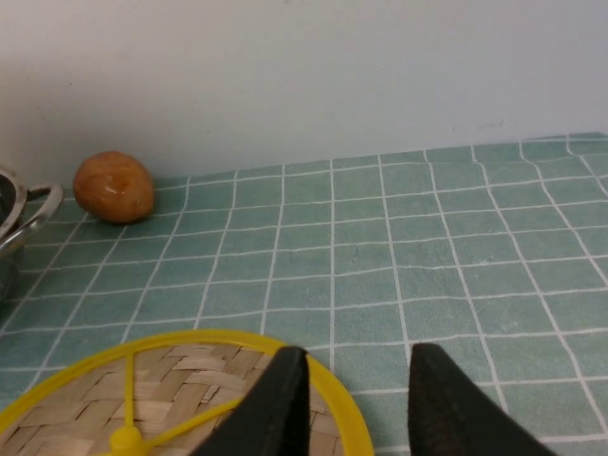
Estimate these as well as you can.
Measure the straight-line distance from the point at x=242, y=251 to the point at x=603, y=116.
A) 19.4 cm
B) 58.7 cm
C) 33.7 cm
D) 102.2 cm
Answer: C
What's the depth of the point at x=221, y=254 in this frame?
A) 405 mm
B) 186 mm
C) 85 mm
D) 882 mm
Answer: A
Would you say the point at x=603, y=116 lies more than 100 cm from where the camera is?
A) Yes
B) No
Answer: B
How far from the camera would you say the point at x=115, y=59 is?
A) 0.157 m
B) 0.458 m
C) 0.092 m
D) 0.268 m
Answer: B
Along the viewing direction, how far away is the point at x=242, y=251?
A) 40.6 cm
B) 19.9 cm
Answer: A
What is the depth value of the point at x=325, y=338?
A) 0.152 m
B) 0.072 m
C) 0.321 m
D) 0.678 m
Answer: C
